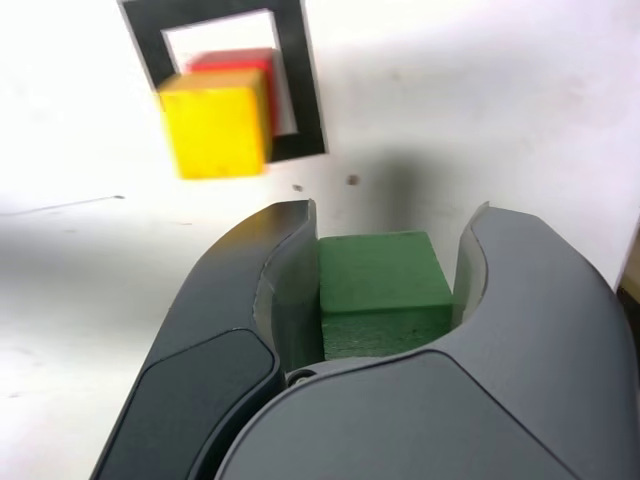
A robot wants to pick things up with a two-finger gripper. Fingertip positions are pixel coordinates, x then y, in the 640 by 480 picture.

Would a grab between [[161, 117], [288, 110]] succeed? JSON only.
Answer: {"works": true}

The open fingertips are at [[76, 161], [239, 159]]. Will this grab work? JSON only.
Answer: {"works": false, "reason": "finger_hits_object"}

